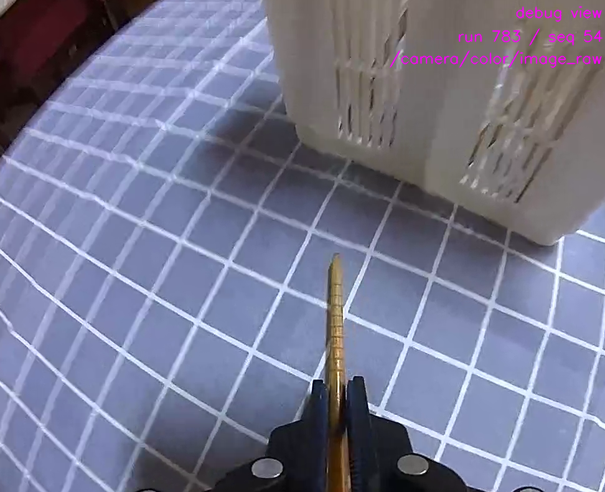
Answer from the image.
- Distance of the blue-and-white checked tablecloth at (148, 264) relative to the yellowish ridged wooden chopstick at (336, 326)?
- Approximately 3.5 inches.
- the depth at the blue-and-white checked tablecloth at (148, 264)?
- Depth: 6.4 inches.
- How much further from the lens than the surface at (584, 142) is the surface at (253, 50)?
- 5.4 inches more distance.
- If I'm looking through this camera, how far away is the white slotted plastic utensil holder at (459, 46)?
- It's 3.6 inches away.
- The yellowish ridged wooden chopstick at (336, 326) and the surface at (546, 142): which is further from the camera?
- The yellowish ridged wooden chopstick at (336, 326) is further.
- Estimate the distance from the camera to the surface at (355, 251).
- It's about 6.0 inches away.
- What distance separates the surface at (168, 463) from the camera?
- 4.9 inches or so.
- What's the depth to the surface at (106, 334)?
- Looks like 5.9 inches.
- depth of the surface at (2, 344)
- The camera is 6.1 inches from the surface at (2, 344).
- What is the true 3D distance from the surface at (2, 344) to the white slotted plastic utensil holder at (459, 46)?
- That's roughly 9.4 inches.
